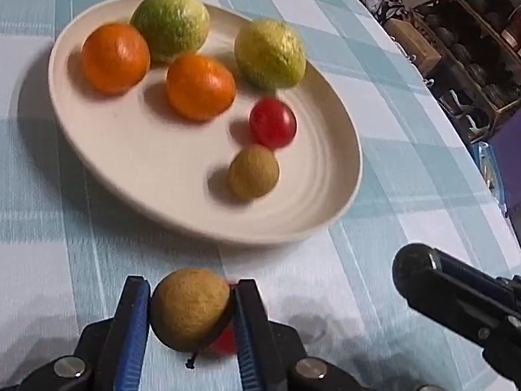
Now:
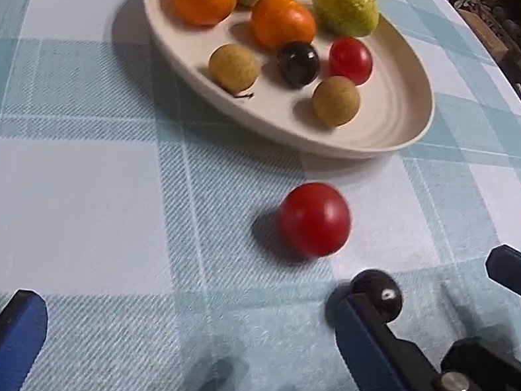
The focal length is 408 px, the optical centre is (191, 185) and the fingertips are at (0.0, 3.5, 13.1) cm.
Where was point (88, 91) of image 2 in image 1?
out of view
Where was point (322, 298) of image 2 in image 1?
[241, 389]
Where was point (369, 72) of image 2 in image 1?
[292, 135]
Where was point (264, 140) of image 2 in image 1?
[176, 233]
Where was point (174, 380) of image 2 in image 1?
out of view
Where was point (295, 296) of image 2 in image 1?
out of view
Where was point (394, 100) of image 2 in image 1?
[319, 157]
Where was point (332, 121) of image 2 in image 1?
[251, 196]
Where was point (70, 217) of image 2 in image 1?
out of view
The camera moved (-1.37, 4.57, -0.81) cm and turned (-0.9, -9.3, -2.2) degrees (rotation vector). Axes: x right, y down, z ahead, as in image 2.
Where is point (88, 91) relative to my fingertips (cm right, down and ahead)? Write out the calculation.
Match in image 1: out of view, so can't triangulate
Depth ≈ 22.6 cm
Right of the camera ≈ -6.0 cm
Down from the camera ≈ -5.4 cm
From the fingertips = (right, down, depth) - fingertips = (-6.0, -5.4, 22.6) - (0.0, 3.5, 13.1) = (-6.0, -8.9, 9.5) cm
Would closing now pinch that exact spot? no
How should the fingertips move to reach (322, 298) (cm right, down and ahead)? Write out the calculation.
Match in image 1: (241, 389)
Lens distortion: too large to triangulate
Depth ≈ 18.9 cm
Right of the camera ≈ 6.5 cm
Down from the camera ≈ 5.6 cm
From the fingertips = (right, down, depth) - fingertips = (6.5, 5.6, 18.9) - (0.0, 3.5, 13.1) = (6.5, 2.1, 5.8) cm
Would closing now pinch that exact spot? no
